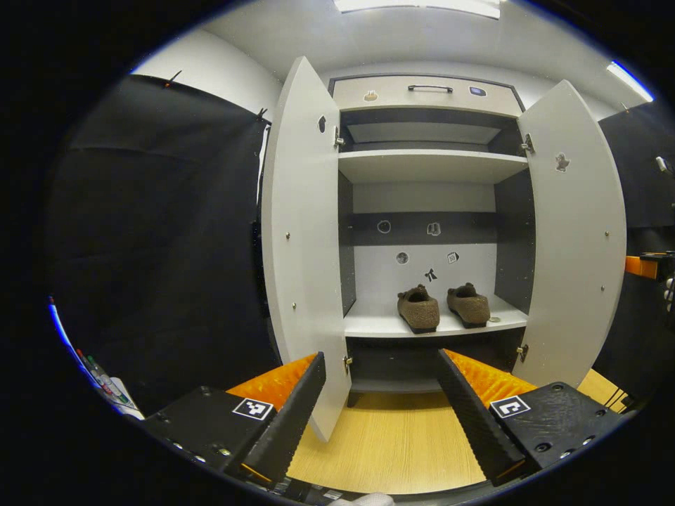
Looking through the camera, the spot at 323,117 is about 364 mm away.
Looking through the camera, the spot at 433,197 is about 635 mm away.
Looking through the camera, the spot at 436,117 is about 447 mm away.
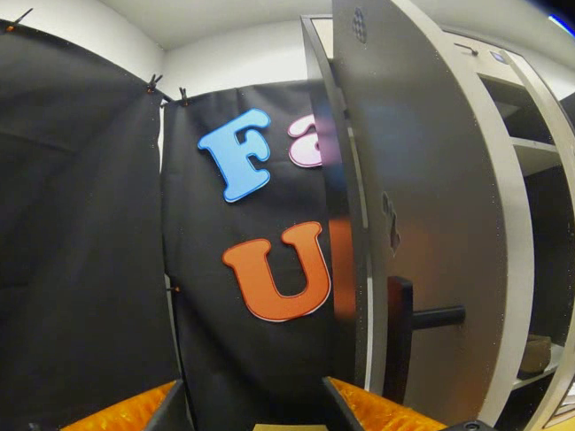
Looking through the camera, the spot at 149,233 is about 875 mm away.
Looking through the camera, the spot at 66,283 is about 536 mm away.
Looking through the camera, the spot at 134,209 is about 828 mm away.
